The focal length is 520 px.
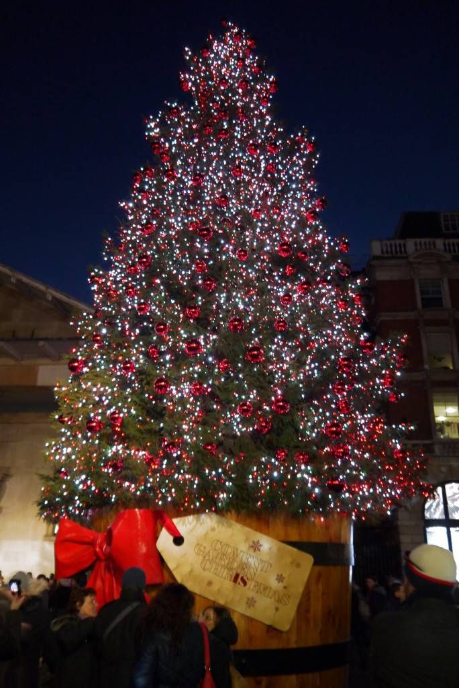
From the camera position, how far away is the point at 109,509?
610 cm

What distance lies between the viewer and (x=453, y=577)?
99.9 inches

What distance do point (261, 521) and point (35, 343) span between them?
400 inches

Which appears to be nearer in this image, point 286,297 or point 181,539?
point 181,539

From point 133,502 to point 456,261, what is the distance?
24.2 m

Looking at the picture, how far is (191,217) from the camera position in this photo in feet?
28.1

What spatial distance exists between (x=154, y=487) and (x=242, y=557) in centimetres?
121

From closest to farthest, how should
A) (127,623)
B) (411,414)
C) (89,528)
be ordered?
(127,623)
(89,528)
(411,414)

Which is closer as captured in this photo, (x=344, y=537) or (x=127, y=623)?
(x=127, y=623)

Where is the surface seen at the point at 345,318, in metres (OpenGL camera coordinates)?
(1.80, 0.39, -8.01)

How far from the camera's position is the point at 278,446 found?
6.41m

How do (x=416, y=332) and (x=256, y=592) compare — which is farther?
(x=416, y=332)

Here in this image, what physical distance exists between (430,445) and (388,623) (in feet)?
72.5

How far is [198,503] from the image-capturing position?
5676mm

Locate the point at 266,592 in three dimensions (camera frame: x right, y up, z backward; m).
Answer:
(0.39, -2.56, -5.36)

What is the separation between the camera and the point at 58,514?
21.7ft

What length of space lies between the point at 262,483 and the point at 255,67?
857 centimetres

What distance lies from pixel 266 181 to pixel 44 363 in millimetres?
8510

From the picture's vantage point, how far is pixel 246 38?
10852 millimetres

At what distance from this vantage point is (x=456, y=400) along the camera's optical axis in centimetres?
2370

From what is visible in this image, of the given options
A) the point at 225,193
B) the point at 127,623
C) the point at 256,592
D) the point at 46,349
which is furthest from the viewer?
the point at 46,349

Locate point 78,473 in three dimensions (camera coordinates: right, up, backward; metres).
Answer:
(-1.84, -1.58, -6.32)

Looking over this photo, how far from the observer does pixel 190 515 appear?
5688 mm
